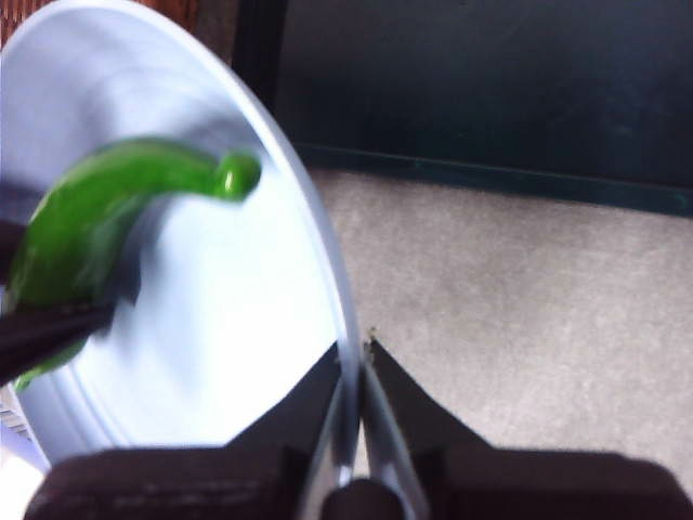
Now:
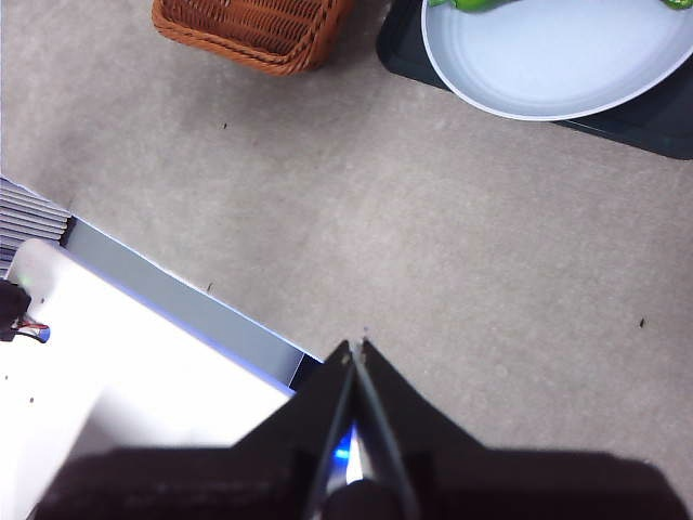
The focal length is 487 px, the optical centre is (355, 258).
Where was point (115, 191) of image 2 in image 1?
hidden
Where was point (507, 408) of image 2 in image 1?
out of view
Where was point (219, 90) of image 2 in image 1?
hidden
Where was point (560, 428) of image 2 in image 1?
out of view
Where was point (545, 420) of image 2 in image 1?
out of view
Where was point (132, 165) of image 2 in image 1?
hidden
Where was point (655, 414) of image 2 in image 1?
out of view
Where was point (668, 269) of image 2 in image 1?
out of view
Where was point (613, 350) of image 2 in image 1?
out of view
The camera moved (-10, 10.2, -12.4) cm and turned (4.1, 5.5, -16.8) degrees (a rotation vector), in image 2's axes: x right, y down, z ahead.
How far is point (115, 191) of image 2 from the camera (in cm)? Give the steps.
In image 1: hidden, so can't triangulate
Depth by eye ≈ 52.9 cm
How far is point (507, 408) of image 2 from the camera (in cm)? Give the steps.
In image 1: out of view, so can't triangulate
Depth by eye ≈ 33.9 cm
